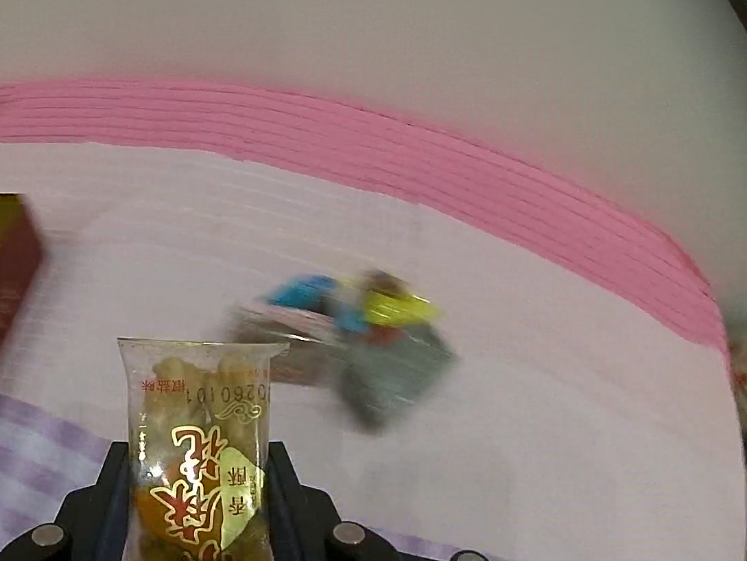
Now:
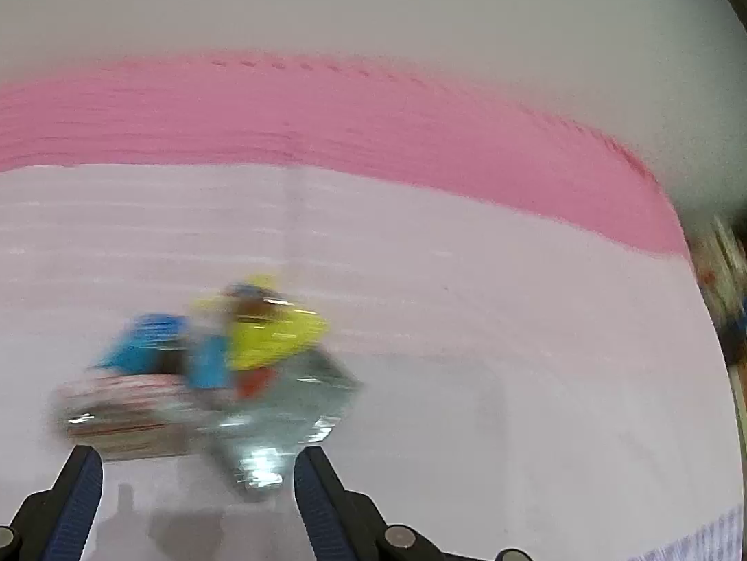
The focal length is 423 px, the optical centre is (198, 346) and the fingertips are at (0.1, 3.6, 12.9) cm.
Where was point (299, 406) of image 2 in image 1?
[415, 359]
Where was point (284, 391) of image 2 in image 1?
[405, 347]
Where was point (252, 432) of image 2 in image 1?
[380, 369]
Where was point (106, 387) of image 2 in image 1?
[276, 311]
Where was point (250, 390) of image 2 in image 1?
[381, 340]
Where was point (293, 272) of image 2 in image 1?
[410, 278]
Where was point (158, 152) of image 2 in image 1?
[310, 168]
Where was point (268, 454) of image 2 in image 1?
[391, 386]
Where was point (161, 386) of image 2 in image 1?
[318, 320]
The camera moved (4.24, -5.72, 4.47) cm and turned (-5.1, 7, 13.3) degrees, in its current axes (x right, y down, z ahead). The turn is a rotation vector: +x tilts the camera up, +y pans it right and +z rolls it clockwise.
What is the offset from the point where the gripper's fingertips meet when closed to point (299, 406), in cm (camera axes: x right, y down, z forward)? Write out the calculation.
In image 1: (415, 359)
Lens distortion: large, but it mostly cancels out here
With the camera's turn undone = (415, 359) rotated by (5.1, -7, -13.3) degrees = (348, 280)
Disparity in y = 280 - 406 = -126 px
Pixels from centre = 280 - 346 = -66 px
Depth = (focal length × move down - pixels from centre × move ahead) / disparity = (423 × (-5.72) - (-66) × 4.47) / (-126) = (-2419.56 - (-295.02)) / (-126) = -2124.54 / (-126) = 16.9 cm
Right of the camera = (x - centre x) × depth / focal length = (299 - 198) × 16.9 / 423 = 4.0 cm
Down from the camera = (y - centre y) × depth / focal length = (406 - 346) × 16.9 / 423 = 2.4 cm
Offset = (right, down, depth) - fingertips = (4.0, 2.4, 16.9) - (0.1, 3.6, 12.9) = (3.9, -1.2, 4.0) cm
Between the fingers? no
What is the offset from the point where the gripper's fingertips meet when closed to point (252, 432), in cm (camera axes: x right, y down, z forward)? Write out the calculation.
In image 1: (380, 369)
Lens distortion: small
With the camera's turn undone = (380, 369) rotated by (5.1, -7, -13.3) degrees = (319, 296)
Disparity in y = 296 - 432 = -136 px
Pixels from centre = 296 - 346 = -50 px
Depth = (focal length × move down - pixels from centre × move ahead) / disparity = (423 × (-5.72) - (-50) × 4.47) / (-136) = (-2419.56 - (-223.5)) / (-136) = -2196.06 / (-136) = 16.1 cm
Right of the camera = (x - centre x) × depth / focal length = (252 - 198) × 16.1 / 423 = 2.1 cm
Down from the camera = (y - centre y) × depth / focal length = (432 - 346) × 16.1 / 423 = 3.3 cm
Offset = (right, down, depth) - fingertips = (2.1, 3.3, 16.1) - (0.1, 3.6, 12.9) = (2.0, -0.3, 3.2) cm
Between the fingers? no
